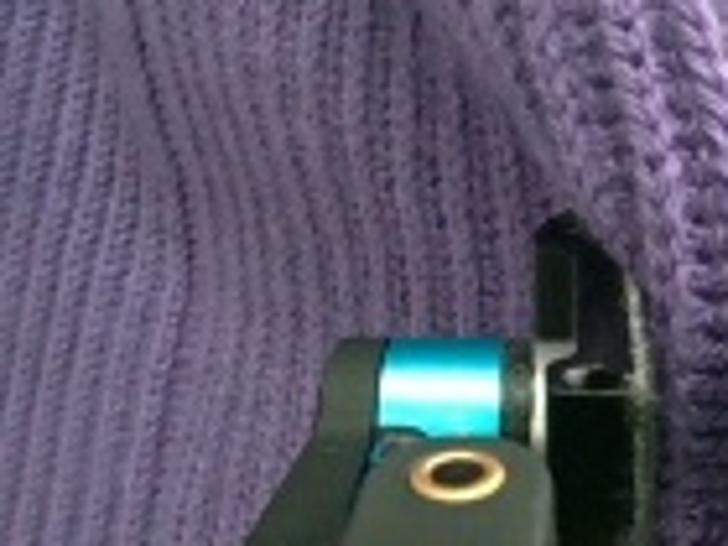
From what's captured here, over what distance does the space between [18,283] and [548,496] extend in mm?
133

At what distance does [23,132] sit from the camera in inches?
7.32

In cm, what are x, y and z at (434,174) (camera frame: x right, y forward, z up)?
(0.8, 12.9, 1.1)

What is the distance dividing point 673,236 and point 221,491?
9.3cm

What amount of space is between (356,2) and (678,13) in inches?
2.52

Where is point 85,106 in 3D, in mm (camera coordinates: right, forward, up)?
(-41, 181, 25)

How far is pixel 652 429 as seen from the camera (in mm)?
85

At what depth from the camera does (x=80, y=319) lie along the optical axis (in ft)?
0.59

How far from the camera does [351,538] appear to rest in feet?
0.21

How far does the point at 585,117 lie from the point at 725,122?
0.45 inches

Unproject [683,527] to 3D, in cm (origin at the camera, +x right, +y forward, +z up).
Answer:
(2.7, 9.2, -2.1)

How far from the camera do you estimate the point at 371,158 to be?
0.14 metres

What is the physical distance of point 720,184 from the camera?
0.09 metres

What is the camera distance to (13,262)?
0.606 feet

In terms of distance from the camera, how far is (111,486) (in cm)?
17.3

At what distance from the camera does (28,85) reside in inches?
7.34
